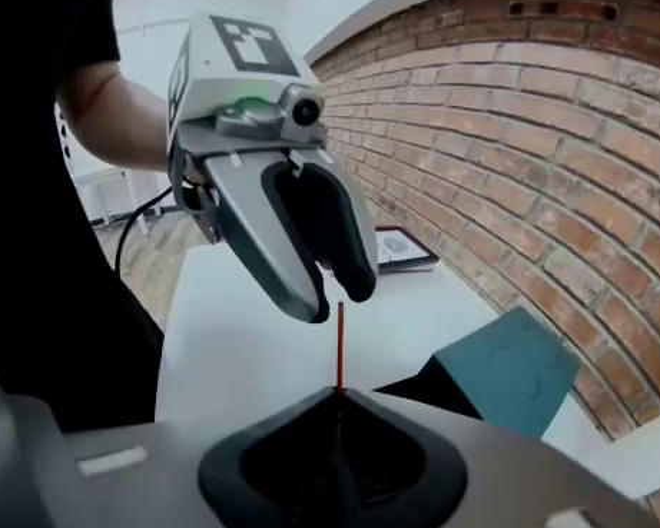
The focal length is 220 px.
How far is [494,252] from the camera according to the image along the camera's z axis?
0.387 metres

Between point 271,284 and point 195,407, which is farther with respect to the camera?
point 195,407

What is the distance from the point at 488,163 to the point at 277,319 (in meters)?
0.514

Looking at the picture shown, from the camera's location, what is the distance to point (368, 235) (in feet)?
0.453

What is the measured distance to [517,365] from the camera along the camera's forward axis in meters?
0.201

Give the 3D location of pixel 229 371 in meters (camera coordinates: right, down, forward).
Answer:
(-0.129, 0.133, 0.243)

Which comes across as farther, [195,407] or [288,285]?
[195,407]

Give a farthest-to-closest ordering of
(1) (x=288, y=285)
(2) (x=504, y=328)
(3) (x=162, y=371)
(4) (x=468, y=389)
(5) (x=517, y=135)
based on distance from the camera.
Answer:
(5) (x=517, y=135)
(2) (x=504, y=328)
(3) (x=162, y=371)
(4) (x=468, y=389)
(1) (x=288, y=285)

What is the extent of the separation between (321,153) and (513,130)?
1.408 feet

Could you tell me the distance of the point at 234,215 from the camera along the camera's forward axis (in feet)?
0.340

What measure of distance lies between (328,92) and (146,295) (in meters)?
1.757

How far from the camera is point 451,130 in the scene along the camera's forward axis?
0.447 m

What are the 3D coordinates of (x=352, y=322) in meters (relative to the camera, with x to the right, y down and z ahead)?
(0.036, 0.094, 0.336)

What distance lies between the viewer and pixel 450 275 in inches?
18.82

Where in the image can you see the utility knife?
(338, 339)

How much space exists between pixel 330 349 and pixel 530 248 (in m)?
0.404

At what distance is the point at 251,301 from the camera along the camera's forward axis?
34.6cm

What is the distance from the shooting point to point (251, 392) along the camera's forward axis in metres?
0.227
